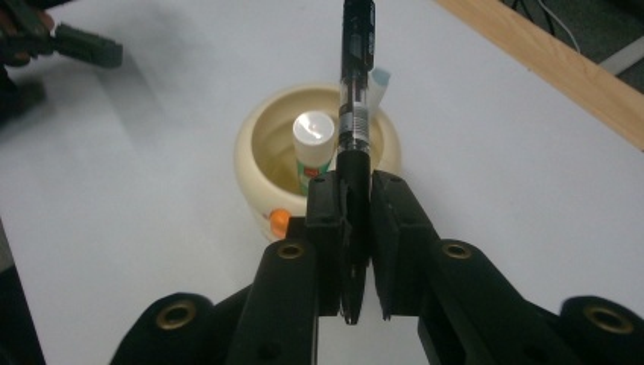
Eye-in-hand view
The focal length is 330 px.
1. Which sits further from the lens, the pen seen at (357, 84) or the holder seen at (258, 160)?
The holder lies farther out.
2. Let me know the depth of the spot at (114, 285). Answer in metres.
Approximately 0.251 m.
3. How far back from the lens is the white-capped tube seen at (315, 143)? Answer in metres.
Depth: 0.193 m.
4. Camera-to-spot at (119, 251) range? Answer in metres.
Depth: 0.262 m.
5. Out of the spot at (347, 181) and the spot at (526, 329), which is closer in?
It's the spot at (526, 329).
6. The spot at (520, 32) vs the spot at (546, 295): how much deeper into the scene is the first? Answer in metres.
Roughly 0.162 m.
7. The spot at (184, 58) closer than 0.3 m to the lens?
no
